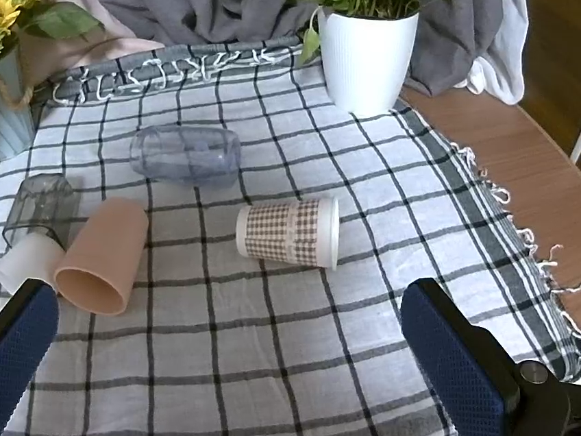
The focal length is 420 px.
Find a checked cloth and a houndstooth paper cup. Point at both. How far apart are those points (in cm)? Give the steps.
Checked cloth: pixel (242, 378), depth ≈ 32.0 cm
Houndstooth paper cup: pixel (299, 233), depth ≈ 36.5 cm
Gap in the image plane ≈ 12.8 cm
Depth gap = 36.5 - 32.0 = 4.5 cm
Total distance = sqrt(gap in the image plane^2 + depth gap^2) = sqrt(12.8^2 + 4.5^2) = 13.6 cm
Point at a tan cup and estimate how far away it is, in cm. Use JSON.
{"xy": [105, 264], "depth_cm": 35.2}
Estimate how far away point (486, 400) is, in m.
0.060
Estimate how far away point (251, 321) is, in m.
0.362
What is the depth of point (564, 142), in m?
0.469
